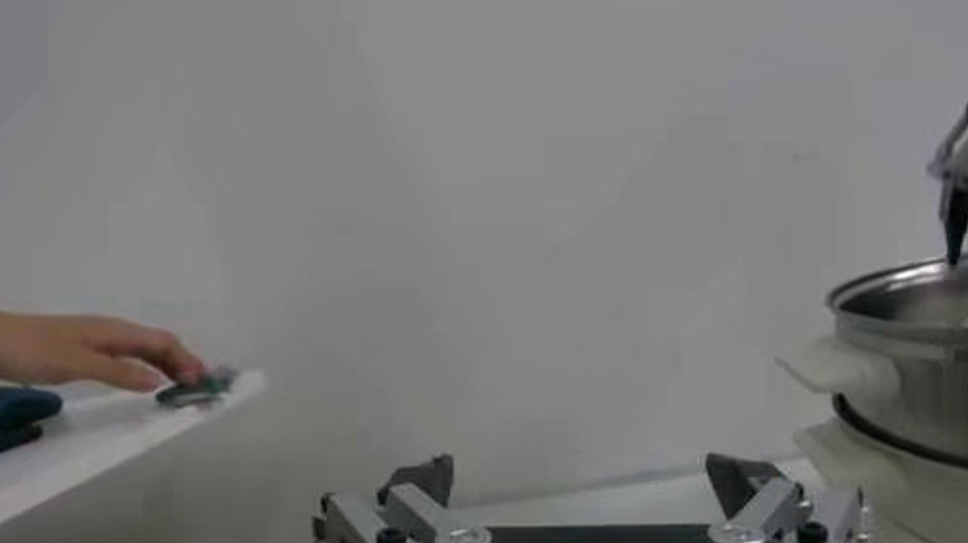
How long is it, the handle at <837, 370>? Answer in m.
Approximately 0.070 m
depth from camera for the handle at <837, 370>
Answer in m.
Approximately 0.360 m
